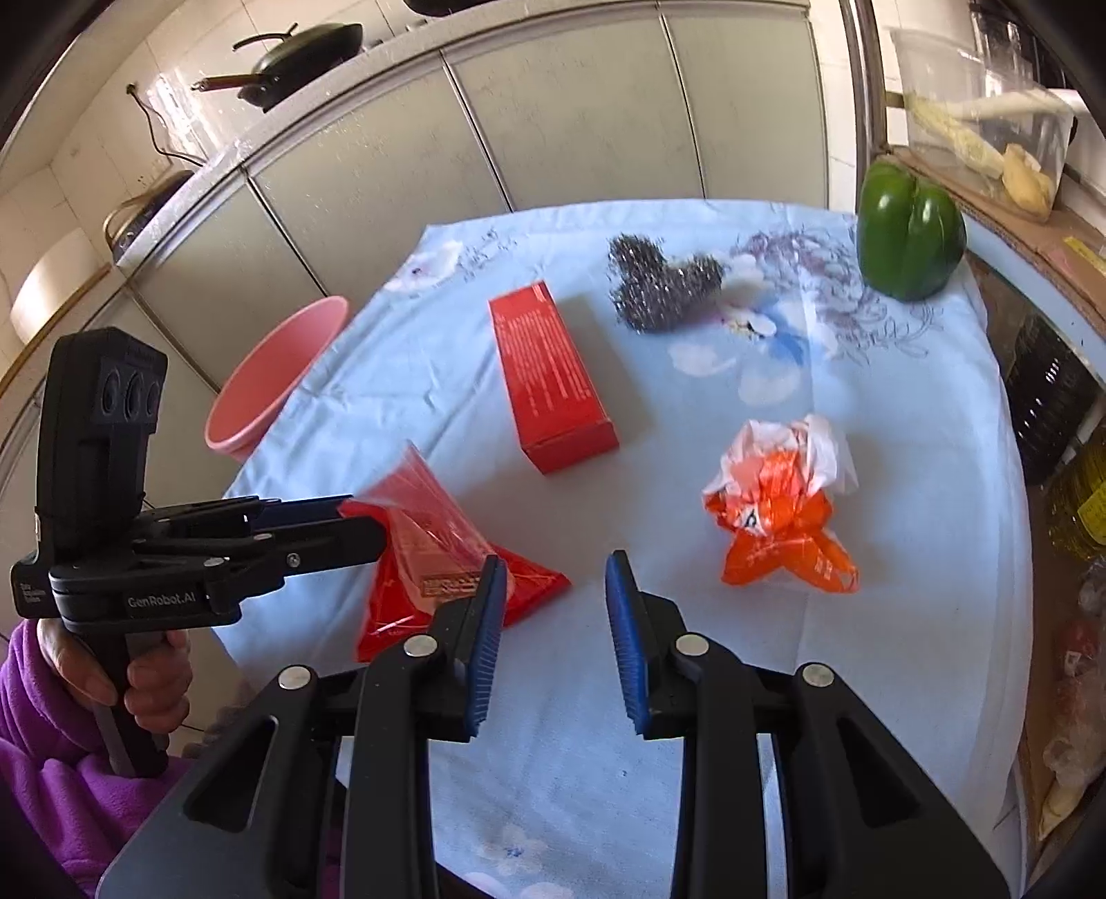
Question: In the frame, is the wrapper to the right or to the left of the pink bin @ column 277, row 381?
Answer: right

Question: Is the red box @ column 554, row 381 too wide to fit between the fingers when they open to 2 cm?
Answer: yes

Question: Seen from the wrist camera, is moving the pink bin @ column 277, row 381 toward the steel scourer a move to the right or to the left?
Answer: right

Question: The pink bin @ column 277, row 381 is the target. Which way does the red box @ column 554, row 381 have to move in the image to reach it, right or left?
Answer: left

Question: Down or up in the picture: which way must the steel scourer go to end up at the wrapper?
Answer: down

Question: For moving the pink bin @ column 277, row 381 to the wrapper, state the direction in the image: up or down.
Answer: down

